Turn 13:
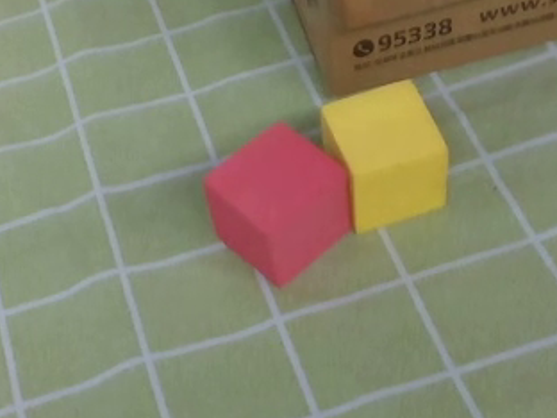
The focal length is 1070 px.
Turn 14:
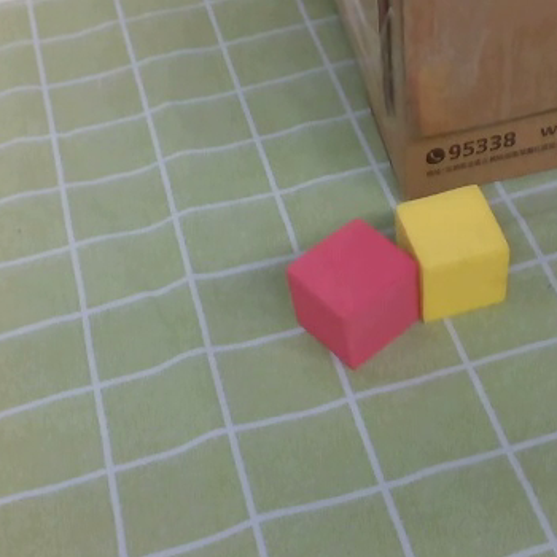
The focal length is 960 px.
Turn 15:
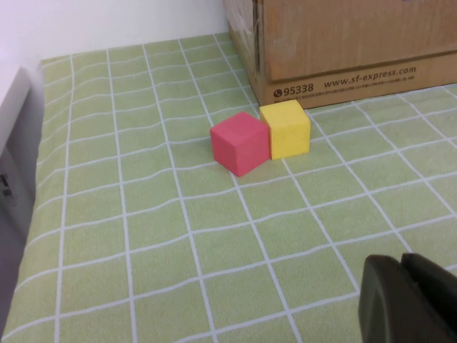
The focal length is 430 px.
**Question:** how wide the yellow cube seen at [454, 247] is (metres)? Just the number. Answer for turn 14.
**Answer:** 0.037

